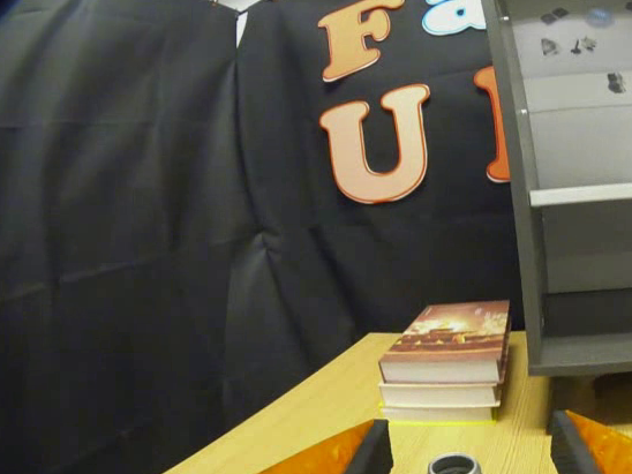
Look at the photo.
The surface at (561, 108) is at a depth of 0.481 meters.
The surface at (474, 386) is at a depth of 0.416 meters.
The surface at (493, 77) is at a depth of 0.665 meters.
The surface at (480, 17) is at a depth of 0.676 meters.
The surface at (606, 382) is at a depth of 0.374 meters.
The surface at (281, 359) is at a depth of 1.035 meters.
